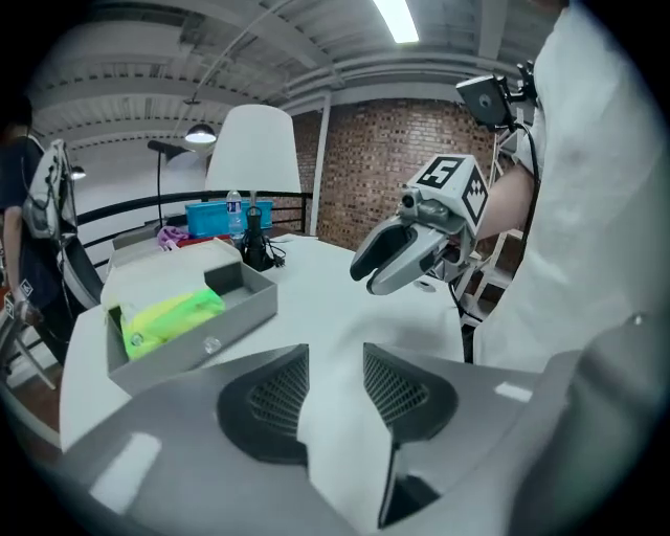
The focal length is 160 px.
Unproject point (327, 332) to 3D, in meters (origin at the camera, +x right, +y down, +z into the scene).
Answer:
(-0.011, 0.103, 0.235)

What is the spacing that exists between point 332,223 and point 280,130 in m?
2.17

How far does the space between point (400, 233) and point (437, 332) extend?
20.4 cm

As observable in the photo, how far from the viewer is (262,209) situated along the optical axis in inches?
30.15

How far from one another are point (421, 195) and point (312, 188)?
2.47m

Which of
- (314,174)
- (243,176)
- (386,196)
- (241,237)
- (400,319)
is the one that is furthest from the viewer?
(314,174)

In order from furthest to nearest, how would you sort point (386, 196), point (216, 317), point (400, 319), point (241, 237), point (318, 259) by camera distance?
1. point (386, 196)
2. point (241, 237)
3. point (318, 259)
4. point (400, 319)
5. point (216, 317)

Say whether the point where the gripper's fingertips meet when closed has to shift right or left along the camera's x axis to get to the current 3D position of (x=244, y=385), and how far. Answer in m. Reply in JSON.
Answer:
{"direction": "left", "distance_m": 0.044}

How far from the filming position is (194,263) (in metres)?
0.22

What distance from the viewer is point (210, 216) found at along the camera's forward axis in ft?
1.85

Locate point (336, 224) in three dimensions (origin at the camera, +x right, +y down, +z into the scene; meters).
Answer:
(0.032, -0.635, 2.349)

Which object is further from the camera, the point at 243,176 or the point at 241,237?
the point at 241,237

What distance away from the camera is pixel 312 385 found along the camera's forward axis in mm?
154

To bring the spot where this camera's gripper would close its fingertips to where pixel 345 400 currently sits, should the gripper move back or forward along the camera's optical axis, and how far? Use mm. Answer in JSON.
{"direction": "forward", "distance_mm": 32}

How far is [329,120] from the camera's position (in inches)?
72.50

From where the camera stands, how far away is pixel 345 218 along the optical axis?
2.24m

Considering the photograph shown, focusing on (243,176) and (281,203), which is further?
(281,203)

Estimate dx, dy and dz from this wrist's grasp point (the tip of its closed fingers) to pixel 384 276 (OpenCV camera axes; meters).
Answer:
(0.042, -0.043, 0.042)

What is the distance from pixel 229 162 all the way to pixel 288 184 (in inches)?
4.55

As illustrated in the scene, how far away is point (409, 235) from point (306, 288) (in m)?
0.24

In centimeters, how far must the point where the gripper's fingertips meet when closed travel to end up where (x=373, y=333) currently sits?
15.6

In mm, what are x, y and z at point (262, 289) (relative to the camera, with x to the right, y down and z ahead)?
(-124, 40, 256)

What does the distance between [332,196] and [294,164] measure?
2.12 m

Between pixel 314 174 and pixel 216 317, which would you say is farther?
pixel 314 174

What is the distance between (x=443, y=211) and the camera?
0.478 feet

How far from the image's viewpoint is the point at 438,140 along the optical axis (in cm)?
132.7

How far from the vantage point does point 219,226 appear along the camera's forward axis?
0.60m
